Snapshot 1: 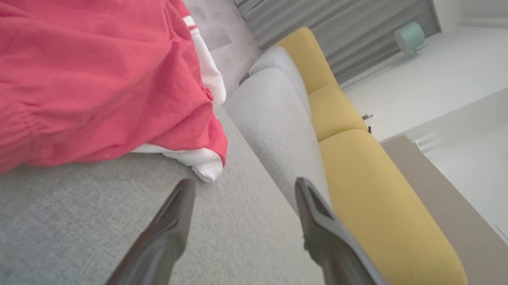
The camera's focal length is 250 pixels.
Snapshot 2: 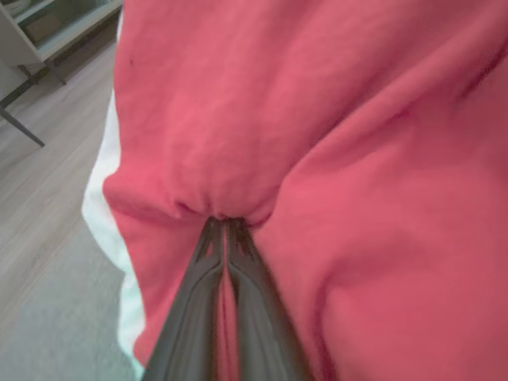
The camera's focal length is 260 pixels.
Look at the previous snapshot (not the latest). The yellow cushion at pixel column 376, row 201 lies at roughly 1016 mm from the camera.
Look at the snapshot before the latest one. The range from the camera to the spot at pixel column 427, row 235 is 803 mm.
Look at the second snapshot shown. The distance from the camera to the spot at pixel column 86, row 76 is 1304 mm.
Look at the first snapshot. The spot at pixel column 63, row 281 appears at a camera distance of 109 mm.
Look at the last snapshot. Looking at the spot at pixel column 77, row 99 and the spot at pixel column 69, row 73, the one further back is the spot at pixel column 69, row 73.
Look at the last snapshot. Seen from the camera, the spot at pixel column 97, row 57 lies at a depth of 1423 mm.
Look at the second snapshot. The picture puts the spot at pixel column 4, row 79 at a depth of 1301 mm.
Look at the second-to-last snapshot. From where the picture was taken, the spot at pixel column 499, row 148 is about 1613 mm away.
